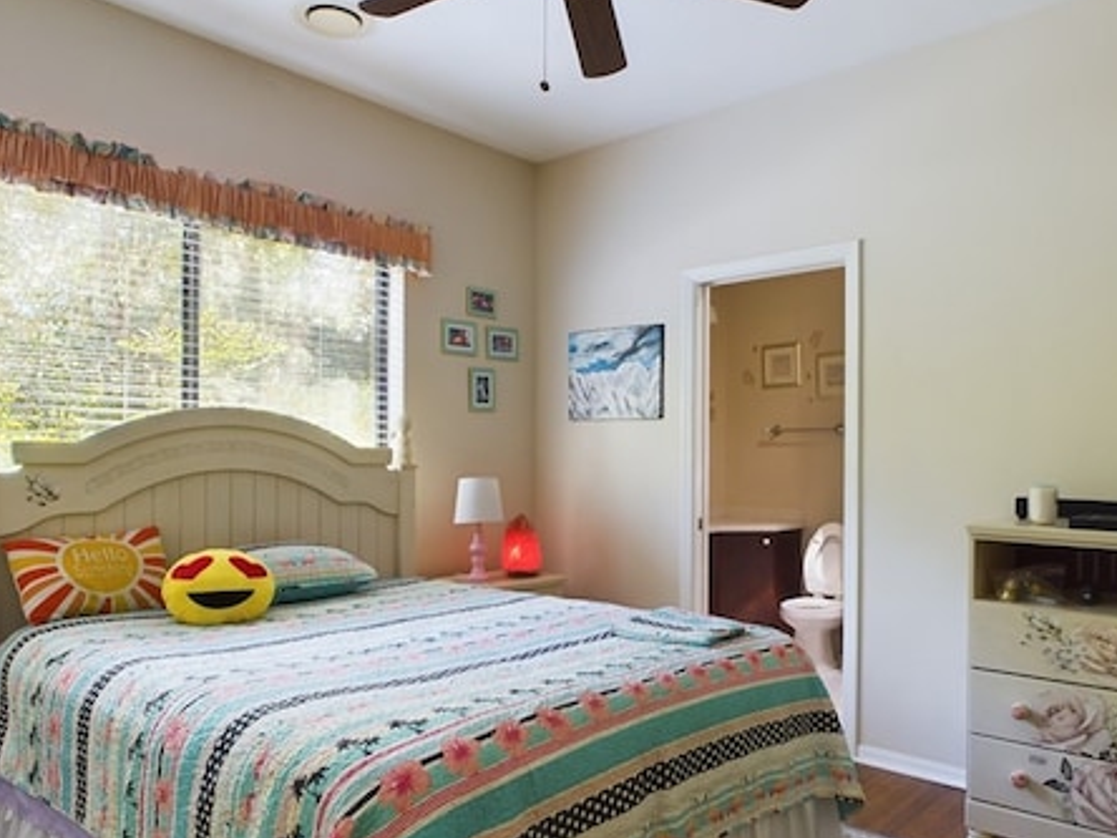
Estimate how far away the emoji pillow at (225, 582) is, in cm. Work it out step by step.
Edge pixels: (160, 587), (275, 587)
Actual span ≈ 33.2 cm
Span in pixels = 275 - 160 = 115 px
Focal length ≈ 840 px
Distance = focal length · actual span / span in pixels = 840 · 33.2 / 115 = 242.5 cm
